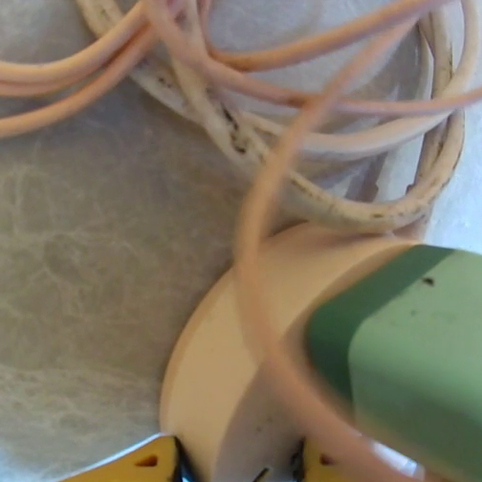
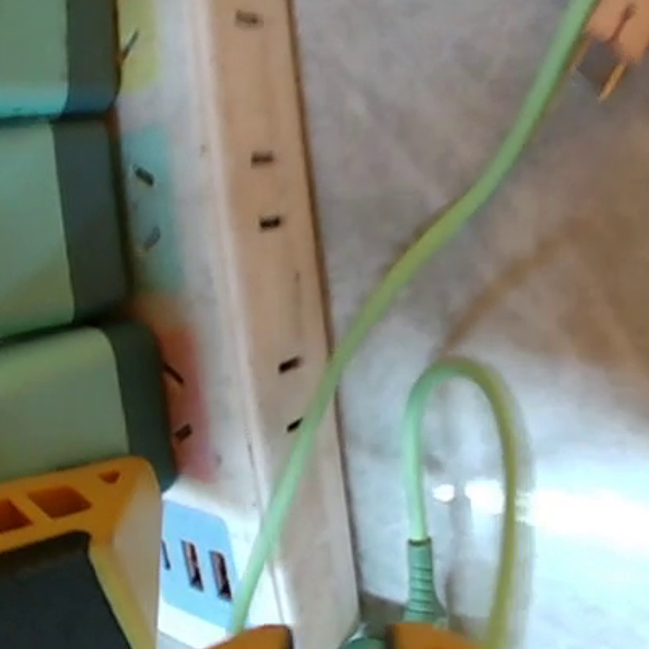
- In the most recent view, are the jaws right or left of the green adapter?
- right
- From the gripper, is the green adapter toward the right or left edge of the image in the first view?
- right
